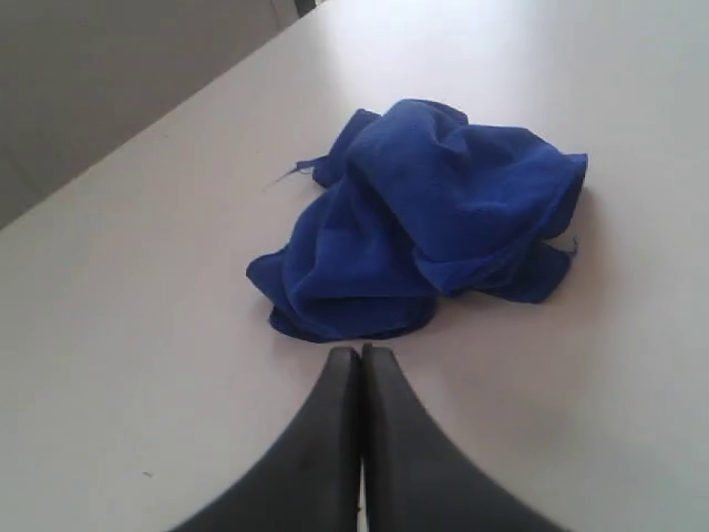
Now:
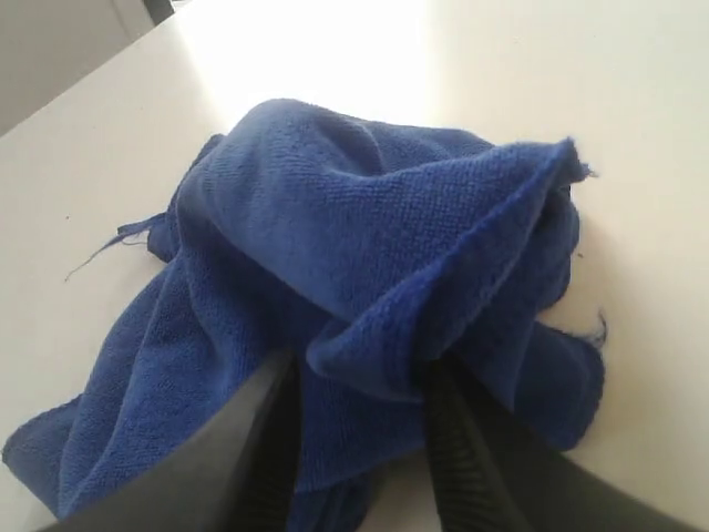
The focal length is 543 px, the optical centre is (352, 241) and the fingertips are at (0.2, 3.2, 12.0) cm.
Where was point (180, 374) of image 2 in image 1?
[345, 242]
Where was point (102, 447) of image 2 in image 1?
[305, 273]
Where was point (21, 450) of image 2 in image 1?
[257, 271]
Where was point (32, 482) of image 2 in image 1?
[265, 287]
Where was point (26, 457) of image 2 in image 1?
[260, 275]
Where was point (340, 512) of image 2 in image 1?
[420, 311]
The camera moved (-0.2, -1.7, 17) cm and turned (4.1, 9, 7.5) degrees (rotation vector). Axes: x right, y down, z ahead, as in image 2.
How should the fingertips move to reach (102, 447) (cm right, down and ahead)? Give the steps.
Match in image 1: (305, 273)
Lens distortion: small
With the camera's turn undone = (305, 273) rotated by (-4.1, -9, -7.5) degrees = (224, 325)
Shift in x = 224 - 102 = 122 px
Pixels from centre = 224 - 352 = -128 px
Depth = (focal length * move right - pixels from centre * move ahead) / shift = (543 * (-0.2) - (-128) * 17) / 122 = (-108.6 - (-2176)) / 122 = 2067.4 / 122 = 16.9 cm
Right of the camera: about -7.7 cm
Down from the camera: about 6.3 cm
From the fingertips = (right, down, depth) - fingertips = (-7.7, 6.3, 16.9) - (0.2, 3.2, 12.0) = (-7.9, 3.1, 4.9) cm
Between the fingers? no
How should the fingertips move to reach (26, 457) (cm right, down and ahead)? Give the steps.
Match in image 1: (260, 275)
Lens distortion: small
With the camera's turn undone = (260, 275) rotated by (-4.1, -9, -7.5) degrees = (176, 334)
Shift in x = 176 - 26 = 150 px
Pixels from centre = 176 - 352 = -176 px
Depth = (focal length * move right - pixels from centre * move ahead) / shift = (543 * (-0.2) - (-176) * 17) / 150 = (-108.6 - (-2992)) / 150 = 2883.4 / 150 = 19.2 cm
Right of the camera: about -11.4 cm
Down from the camera: about 7.5 cm
From the fingertips = (right, down, depth) - fingertips = (-11.4, 7.5, 19.2) - (0.2, 3.2, 12.0) = (-11.6, 4.3, 7.2) cm
Between the fingers? no
